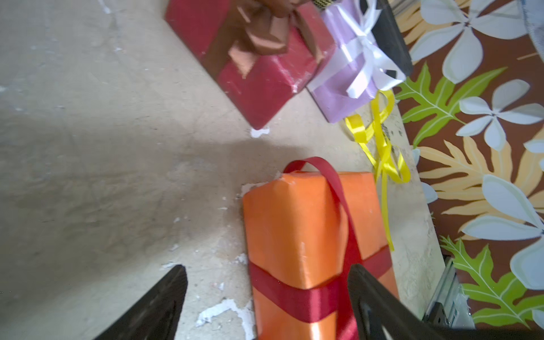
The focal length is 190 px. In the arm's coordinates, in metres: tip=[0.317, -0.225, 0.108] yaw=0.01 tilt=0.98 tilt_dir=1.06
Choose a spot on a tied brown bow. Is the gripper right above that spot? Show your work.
Tied brown bow: pixel (264, 38)
Where the gripper would land: (207, 260)
Offset right in the picture ~ -0.006 m, ignoring height (the point only appears right of the landing spot because of the viewpoint)
Offset up in the picture ~ 0.144 m
Picture right, in the arm's axes = (cos(yaw), sin(yaw)) = (cos(0.01), sin(0.01)) = (1.000, 0.010)
Picture up, in the arm's axes = (-sin(yaw), cos(yaw)) = (-0.010, 1.000)
Move = offset right * picture right + offset up * picture up = -0.006 * (1.000, 0.010) + 0.144 * (-0.010, 1.000) = (-0.007, 0.144) m
New position = tip + move = (0.317, -0.225) + (-0.007, 0.144) = (0.310, -0.081) m
Length of the move = sqrt((-0.007)**2 + 0.144**2) = 0.144 m
Lined up (within 0.02 m)? 0.144 >= 0.02, so no
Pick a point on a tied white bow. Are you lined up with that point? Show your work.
Tied white bow: pixel (365, 53)
Where the gripper would land: (207, 260)
Offset right in the picture ~ 0.166 m
Offset up in the picture ~ 0.247 m
Picture right, in the arm's axes = (cos(yaw), sin(yaw)) = (cos(0.01), sin(0.01)) = (1.000, 0.010)
Picture up, in the arm's axes = (-sin(yaw), cos(yaw)) = (-0.010, 1.000)
Move = offset right * picture right + offset up * picture up = 0.166 * (1.000, 0.010) + 0.247 * (-0.010, 1.000) = (0.164, 0.249) m
New position = tip + move = (0.317, -0.225) + (0.164, 0.249) = (0.481, 0.024) m
Length of the move = sqrt(0.164**2 + 0.249**2) = 0.298 m
Lined up (within 0.02 m)? 0.298 >= 0.02, so no
